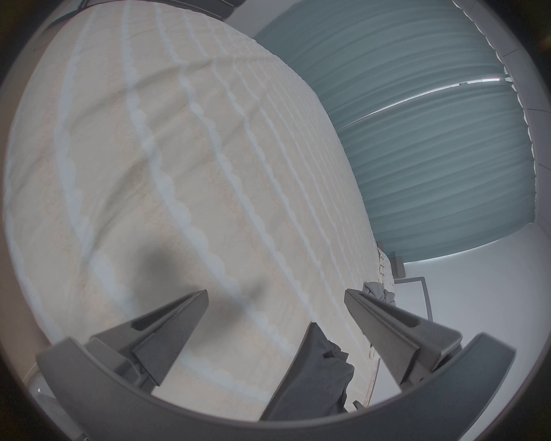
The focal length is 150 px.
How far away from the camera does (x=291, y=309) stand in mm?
196

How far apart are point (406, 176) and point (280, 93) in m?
1.46

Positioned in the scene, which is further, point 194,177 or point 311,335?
point 311,335

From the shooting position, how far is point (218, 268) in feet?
0.44

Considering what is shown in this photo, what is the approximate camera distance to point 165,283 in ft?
0.31

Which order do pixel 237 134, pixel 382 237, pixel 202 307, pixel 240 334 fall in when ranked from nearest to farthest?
pixel 202 307 → pixel 240 334 → pixel 237 134 → pixel 382 237

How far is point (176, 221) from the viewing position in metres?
0.11

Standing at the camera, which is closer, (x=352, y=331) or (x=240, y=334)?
(x=240, y=334)

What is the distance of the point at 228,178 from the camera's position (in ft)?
0.55

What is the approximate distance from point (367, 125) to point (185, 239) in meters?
1.64

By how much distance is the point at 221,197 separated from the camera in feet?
0.51

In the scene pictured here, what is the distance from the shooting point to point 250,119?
21.9cm

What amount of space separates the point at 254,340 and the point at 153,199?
0.571 feet

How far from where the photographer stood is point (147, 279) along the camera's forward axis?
85 millimetres

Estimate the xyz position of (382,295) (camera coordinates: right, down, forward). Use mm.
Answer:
(467, 326, 515)

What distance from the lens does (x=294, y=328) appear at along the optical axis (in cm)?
18.9

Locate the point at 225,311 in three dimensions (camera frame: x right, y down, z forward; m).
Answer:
(-0.047, 0.087, 0.126)

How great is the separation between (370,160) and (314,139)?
114.7 cm

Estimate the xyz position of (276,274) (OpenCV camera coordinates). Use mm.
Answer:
(2, 71, 189)

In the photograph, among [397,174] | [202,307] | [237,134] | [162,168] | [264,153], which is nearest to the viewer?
[202,307]

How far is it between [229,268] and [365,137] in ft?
5.28

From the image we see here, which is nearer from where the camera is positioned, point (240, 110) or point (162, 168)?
point (162, 168)

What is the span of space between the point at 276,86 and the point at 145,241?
50.5 cm
